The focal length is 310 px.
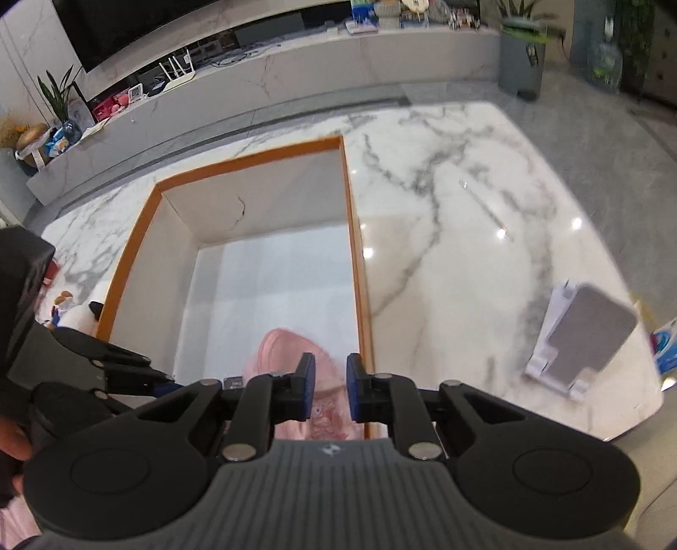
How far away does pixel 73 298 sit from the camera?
0.404m

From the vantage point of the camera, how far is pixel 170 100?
1.346 m

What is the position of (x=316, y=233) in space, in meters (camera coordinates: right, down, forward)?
(-0.020, -0.060, 0.358)

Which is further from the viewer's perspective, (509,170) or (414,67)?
(414,67)

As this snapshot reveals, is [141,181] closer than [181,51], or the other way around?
[141,181]

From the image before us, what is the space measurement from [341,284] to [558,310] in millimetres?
219

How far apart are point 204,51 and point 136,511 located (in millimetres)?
1996

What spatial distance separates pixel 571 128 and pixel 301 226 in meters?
1.468

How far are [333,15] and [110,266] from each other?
1729 millimetres

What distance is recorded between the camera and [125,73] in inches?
51.27

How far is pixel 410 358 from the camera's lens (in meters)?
0.265

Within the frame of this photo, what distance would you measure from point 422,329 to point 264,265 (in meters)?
0.184

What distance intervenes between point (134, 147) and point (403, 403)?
2.109 m

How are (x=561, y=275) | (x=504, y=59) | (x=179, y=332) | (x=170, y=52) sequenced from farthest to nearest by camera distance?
1. (x=170, y=52)
2. (x=504, y=59)
3. (x=179, y=332)
4. (x=561, y=275)

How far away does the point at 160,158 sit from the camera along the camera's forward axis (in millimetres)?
1458

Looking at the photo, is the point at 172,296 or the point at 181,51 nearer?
the point at 172,296

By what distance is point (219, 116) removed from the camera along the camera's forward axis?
4.880ft

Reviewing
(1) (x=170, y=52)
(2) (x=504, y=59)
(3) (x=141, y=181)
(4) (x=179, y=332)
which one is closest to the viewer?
(4) (x=179, y=332)

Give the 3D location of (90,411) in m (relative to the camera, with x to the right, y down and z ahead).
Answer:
(-0.127, 0.065, 0.119)

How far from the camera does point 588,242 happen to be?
0.286m

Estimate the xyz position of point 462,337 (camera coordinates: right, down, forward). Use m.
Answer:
(0.115, 0.047, 0.265)

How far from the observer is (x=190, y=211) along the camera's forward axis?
332mm

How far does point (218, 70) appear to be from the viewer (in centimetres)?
126.6
